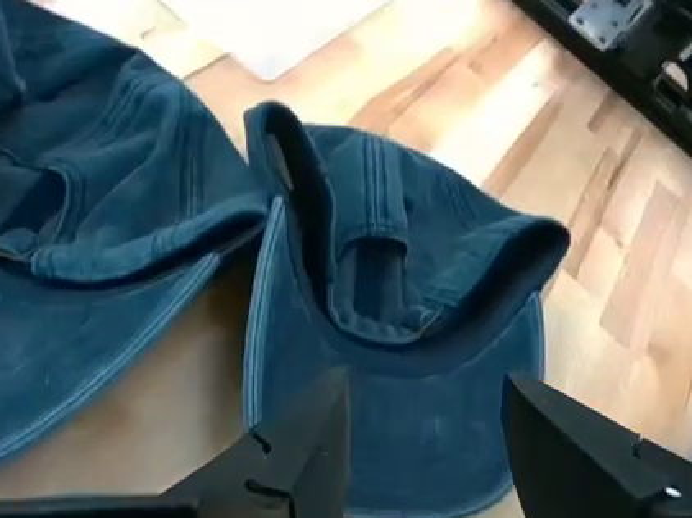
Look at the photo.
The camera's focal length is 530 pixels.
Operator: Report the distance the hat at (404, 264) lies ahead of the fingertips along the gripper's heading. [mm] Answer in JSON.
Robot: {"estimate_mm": 205}
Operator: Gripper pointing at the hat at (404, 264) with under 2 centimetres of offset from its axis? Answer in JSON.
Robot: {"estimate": false}
